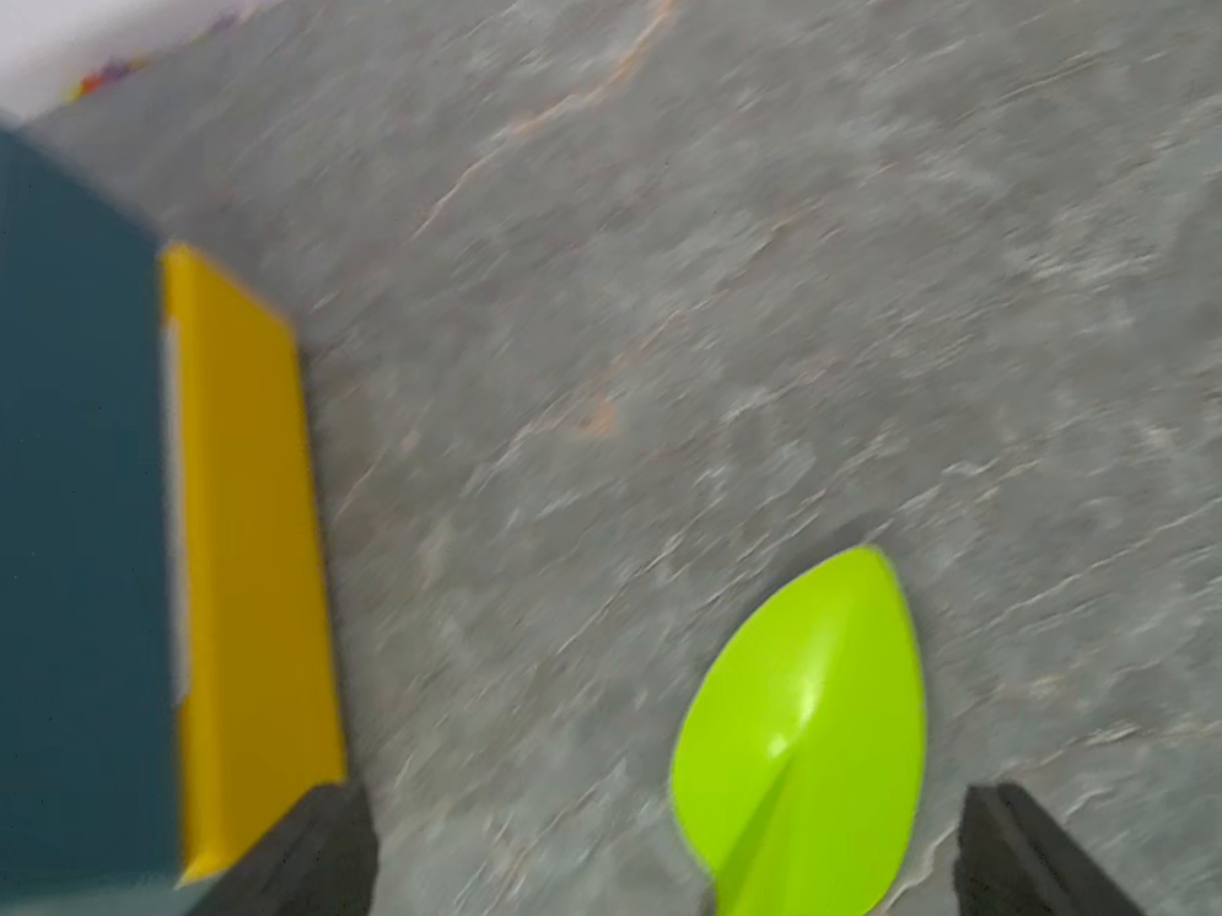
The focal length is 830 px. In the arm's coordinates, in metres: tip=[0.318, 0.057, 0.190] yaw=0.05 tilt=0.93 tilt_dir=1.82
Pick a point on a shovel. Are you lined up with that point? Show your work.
Shovel: at (801, 739)
Where the gripper would land if it went straight down: (802, 814)
Offset right in the image ~ 0.001 m
Offset up in the image ~ 0.020 m
Image right, in the arm's axes = (cos(yaw), sin(yaw)) = (cos(0.05), sin(0.05)) = (0.999, 0.050)
Image up, in the arm's axes = (-sin(yaw), cos(yaw)) = (-0.050, 0.999)
Move = offset right * image right + offset up * image up = 0.001 * (0.999, 0.050) + 0.020 * (-0.050, 0.999) = (0.000, 0.020) m
Target = tip + move = (0.318, 0.057) + (0.000, 0.020) = (0.318, 0.077) m
Distance to move = sqrt(0.000**2 + 0.020**2) = 0.02000 m
Lined up (within 0.02 m)? 0.02000 >= 0.02, so no
